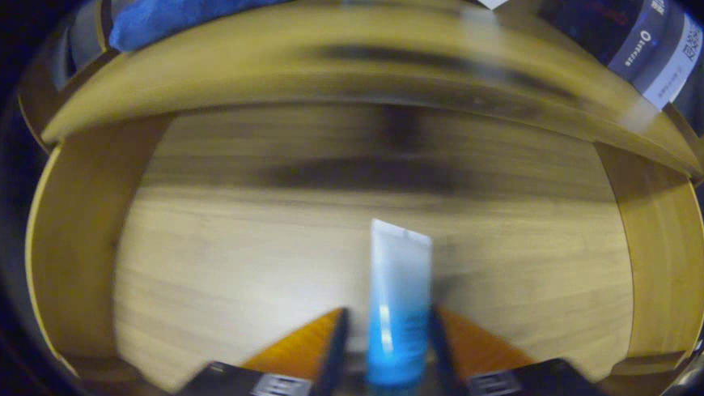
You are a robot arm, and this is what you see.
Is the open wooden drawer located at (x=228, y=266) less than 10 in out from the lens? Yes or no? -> Yes
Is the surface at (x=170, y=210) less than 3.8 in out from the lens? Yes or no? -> No
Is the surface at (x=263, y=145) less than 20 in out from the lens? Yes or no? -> Yes
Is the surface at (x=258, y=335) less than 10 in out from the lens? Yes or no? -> Yes
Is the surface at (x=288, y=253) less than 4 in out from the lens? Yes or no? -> No
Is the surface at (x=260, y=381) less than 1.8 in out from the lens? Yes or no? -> No
